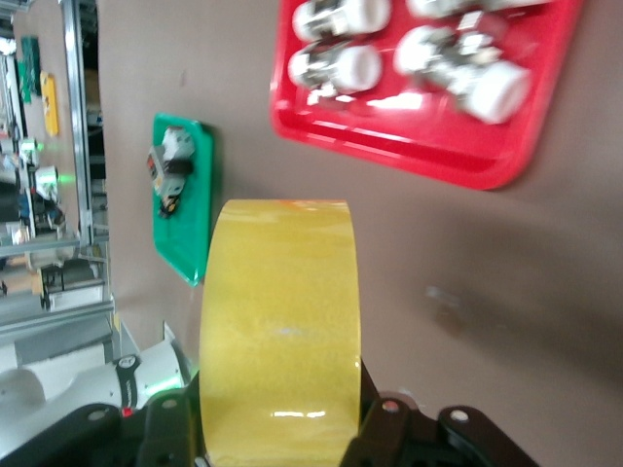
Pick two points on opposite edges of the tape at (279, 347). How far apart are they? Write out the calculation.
True size ≈ 4.6 cm
Opposite edges: (201, 333), (359, 333)
Size in the image = 359 - 201 = 158 px
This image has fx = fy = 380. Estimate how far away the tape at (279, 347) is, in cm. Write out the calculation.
Depth = focal length × true size / size in the image = 380 × 4.6 / 158 = 11.1 cm
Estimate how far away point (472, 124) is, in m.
0.32
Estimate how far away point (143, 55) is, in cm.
93.6
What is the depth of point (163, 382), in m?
0.94
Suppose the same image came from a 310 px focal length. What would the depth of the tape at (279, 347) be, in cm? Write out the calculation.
Depth = focal length × true size / size in the image = 310 × 4.6 / 158 = 9.0 cm
